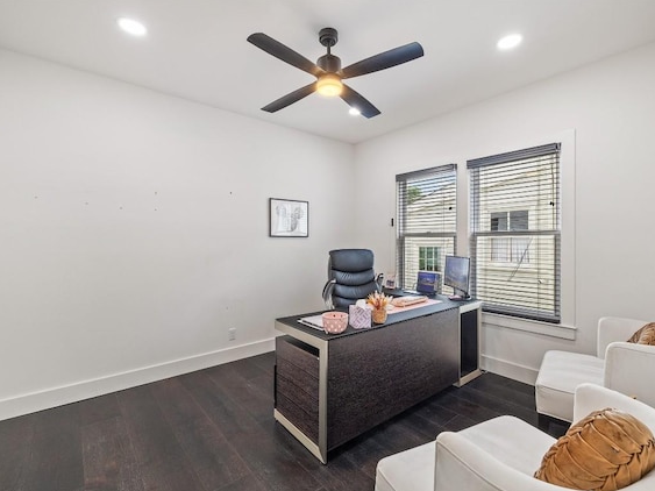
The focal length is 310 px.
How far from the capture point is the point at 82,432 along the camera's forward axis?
2256 mm

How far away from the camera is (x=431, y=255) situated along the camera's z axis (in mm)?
3754

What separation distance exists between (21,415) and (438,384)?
127 inches

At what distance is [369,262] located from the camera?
11.6 ft

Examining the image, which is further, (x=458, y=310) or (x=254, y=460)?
(x=458, y=310)

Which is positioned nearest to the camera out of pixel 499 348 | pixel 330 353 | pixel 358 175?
pixel 330 353

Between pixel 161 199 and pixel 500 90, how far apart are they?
345 centimetres

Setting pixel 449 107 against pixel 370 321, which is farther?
pixel 449 107

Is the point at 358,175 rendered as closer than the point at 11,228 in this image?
No

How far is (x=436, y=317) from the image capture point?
2.49 m

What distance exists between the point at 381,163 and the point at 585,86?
228cm

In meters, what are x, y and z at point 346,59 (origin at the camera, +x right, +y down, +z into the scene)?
(0.16, -1.49, 2.51)

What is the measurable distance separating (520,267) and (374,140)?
2545mm

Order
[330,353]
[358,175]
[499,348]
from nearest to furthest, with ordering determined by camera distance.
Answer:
[330,353], [499,348], [358,175]

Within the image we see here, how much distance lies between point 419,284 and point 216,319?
221 centimetres

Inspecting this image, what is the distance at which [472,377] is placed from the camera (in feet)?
9.63

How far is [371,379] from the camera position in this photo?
6.68 feet

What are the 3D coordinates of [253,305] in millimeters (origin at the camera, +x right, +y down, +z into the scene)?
(-859, 698, 3692)

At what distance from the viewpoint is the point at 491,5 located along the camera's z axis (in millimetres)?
1890

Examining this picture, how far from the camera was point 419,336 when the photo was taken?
235 cm

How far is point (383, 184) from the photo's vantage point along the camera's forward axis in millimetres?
4267

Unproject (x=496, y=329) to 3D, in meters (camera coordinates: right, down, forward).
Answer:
(1.69, 0.84, 3.07)

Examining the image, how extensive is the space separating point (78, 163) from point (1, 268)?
3.17 ft
